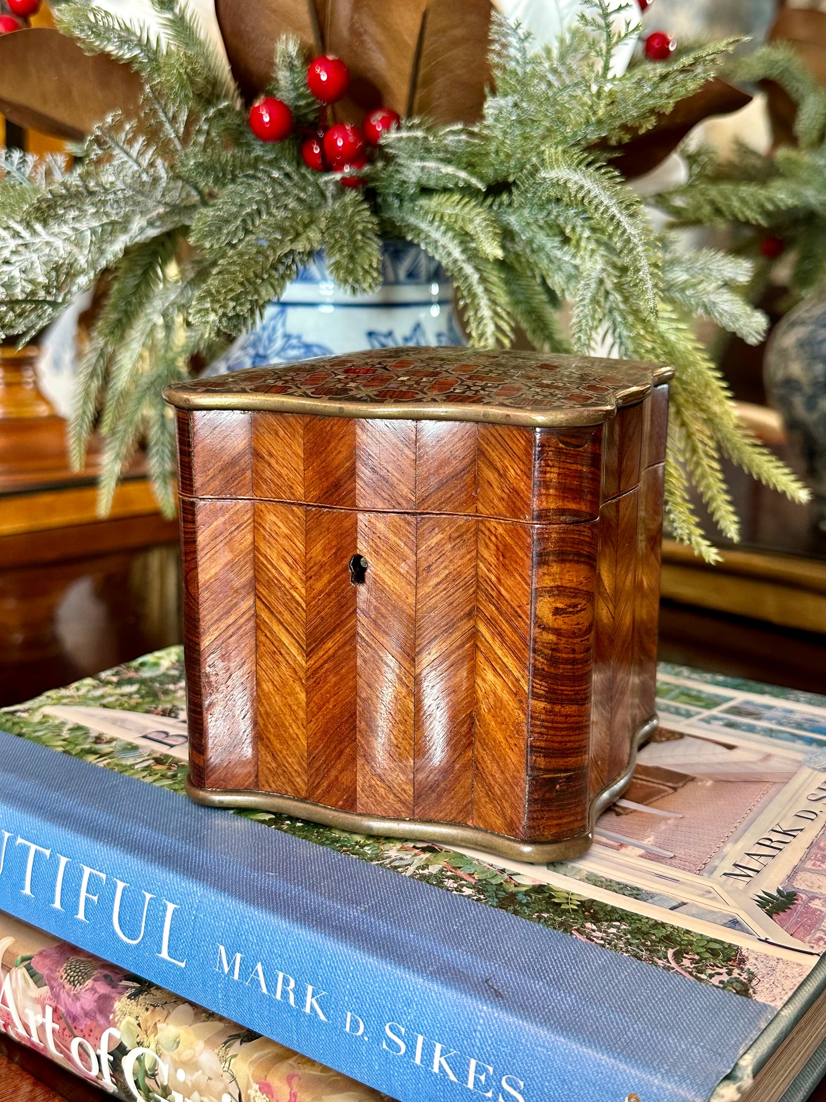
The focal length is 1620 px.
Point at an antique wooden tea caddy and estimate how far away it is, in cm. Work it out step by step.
Position in the image: (422, 591)
Edges: (418, 838), (426, 348)
Span in the image = sqrt((426 - 418)**2 + (838 - 348)**2) = 490 px
True span ~ 14.2 cm
Depth = focal length * true span / span in the image = 1620 * 14.2 / 490 = 46.9 cm
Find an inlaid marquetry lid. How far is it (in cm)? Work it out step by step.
Position in the image: (433, 388)
Edges: (164, 392), (671, 375)
Span in the image = sqrt((671 - 164)**2 + (392 - 375)**2) = 507 px
True span ~ 14.6 cm
Depth = focal length * true span / span in the image = 1620 * 14.6 / 507 = 46.7 cm
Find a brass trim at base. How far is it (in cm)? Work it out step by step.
Position in the image: (431, 829)
Edges: (186, 792), (596, 819)
Span in the image = sqrt((596 - 186)**2 + (819 - 792)**2) = 411 px
True span ~ 12.1 cm
Depth = focal length * true span / span in the image = 1620 * 12.1 / 411 = 47.7 cm
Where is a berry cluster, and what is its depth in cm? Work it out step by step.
Position in the image: (330, 138)
Edges: (259, 99), (376, 144)
Span in the image = sqrt((376 - 259)**2 + (144 - 99)**2) = 125 px
True span ~ 4.3 cm
Depth = focal length * true span / span in the image = 1620 * 4.3 / 125 = 55.7 cm
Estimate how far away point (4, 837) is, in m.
0.488
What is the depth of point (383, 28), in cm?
55.4
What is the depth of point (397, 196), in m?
0.579
